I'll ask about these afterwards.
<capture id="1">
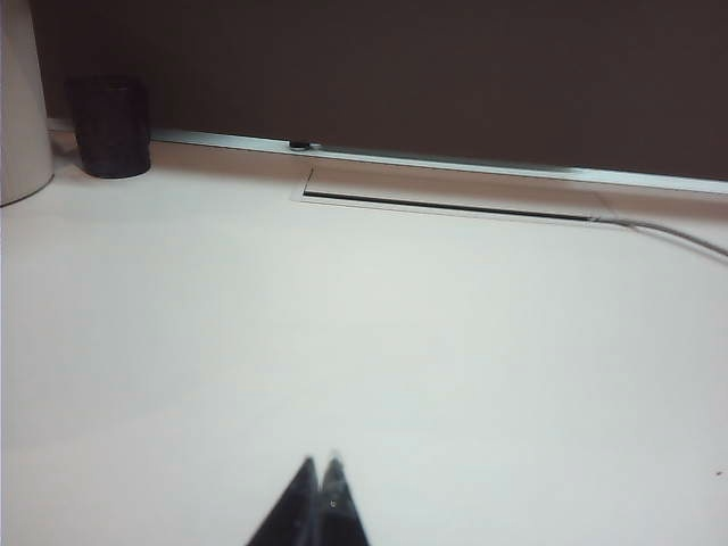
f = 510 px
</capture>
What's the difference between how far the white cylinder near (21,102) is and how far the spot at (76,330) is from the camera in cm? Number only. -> 13.3
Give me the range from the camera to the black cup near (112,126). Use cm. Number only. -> 57.5
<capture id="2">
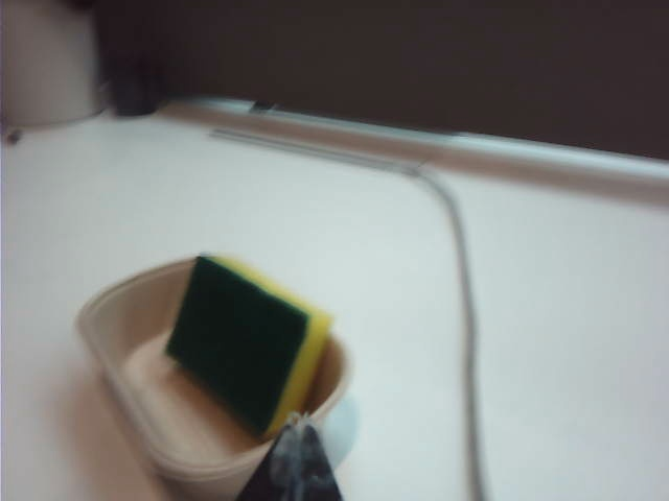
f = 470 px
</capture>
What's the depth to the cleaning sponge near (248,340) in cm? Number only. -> 28.2
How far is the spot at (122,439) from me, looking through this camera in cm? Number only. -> 28.2
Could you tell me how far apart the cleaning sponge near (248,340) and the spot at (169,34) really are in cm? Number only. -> 84.3
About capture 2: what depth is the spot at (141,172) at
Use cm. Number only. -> 66.5
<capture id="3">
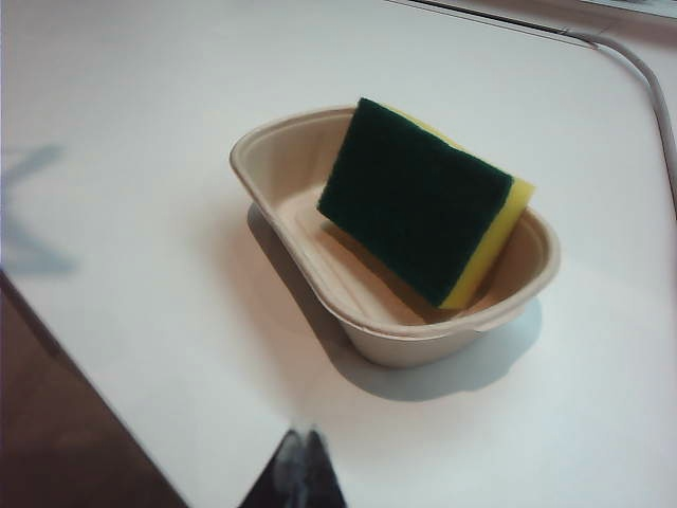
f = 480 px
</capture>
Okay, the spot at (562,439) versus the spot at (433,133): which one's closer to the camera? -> spot at (562,439)
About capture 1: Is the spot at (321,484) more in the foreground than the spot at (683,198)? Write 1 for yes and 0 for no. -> 1
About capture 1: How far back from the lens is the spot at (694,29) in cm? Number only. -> 60.3
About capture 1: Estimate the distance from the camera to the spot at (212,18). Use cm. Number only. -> 61.8
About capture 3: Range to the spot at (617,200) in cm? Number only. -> 31.4
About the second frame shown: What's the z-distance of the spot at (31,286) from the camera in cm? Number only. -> 42.4
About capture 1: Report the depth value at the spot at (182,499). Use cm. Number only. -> 26.3
